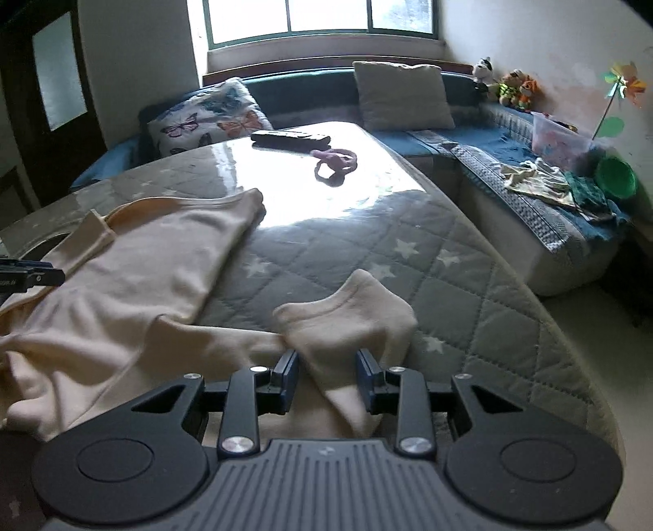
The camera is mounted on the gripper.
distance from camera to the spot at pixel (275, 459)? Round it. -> Approx. 5 centimeters
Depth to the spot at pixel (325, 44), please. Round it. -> Approx. 192 centimeters
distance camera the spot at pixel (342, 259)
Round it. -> Approx. 25 centimeters
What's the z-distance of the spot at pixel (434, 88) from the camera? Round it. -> Approx. 154 centimeters
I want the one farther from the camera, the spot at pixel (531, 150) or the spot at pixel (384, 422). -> The spot at pixel (531, 150)
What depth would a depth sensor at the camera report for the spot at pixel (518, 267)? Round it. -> Approx. 106 centimeters
